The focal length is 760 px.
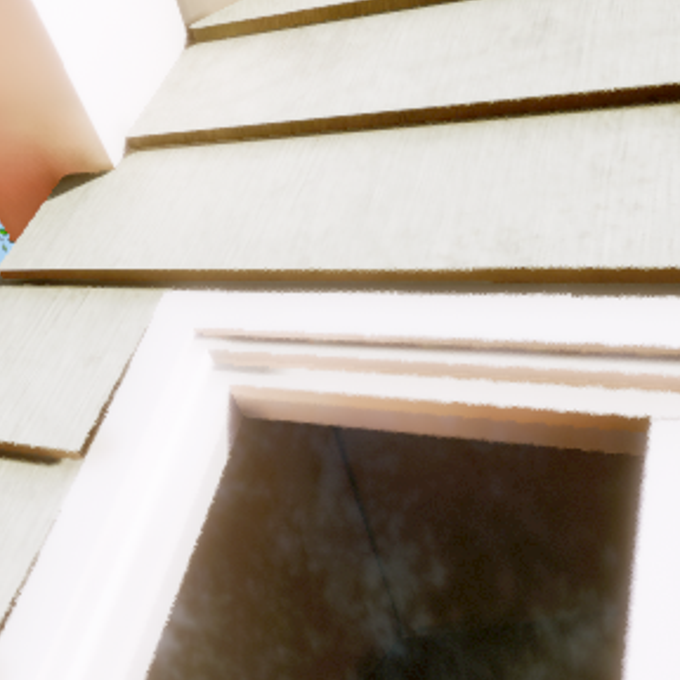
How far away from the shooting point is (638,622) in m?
0.57

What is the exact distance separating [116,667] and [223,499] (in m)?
0.80

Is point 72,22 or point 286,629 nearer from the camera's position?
point 72,22

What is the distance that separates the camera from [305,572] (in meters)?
1.89

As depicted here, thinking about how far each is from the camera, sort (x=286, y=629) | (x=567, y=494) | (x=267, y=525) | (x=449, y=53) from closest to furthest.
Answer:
(x=449, y=53) → (x=267, y=525) → (x=286, y=629) → (x=567, y=494)

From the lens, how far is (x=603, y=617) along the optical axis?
4323mm

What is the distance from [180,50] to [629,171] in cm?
70

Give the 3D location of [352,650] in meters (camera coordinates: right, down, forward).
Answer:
(0.04, 1.02, 2.40)

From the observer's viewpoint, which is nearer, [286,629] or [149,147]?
[149,147]

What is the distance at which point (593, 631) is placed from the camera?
14.8 feet

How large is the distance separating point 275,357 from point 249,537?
2.79 feet

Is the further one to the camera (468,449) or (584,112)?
(468,449)

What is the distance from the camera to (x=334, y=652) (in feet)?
7.20

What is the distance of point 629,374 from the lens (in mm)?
687

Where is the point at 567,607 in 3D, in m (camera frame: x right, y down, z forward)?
(1.05, 1.29, 3.72)

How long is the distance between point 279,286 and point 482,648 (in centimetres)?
457

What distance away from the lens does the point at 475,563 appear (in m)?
2.96

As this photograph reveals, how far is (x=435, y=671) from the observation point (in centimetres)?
495

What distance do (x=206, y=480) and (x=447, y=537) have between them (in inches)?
83.1

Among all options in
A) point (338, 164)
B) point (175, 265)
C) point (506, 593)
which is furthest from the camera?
point (506, 593)

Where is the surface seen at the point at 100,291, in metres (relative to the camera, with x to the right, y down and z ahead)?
(-0.29, -0.06, 0.88)

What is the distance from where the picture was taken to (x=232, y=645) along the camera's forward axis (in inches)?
57.9

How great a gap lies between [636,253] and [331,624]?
1.69 meters
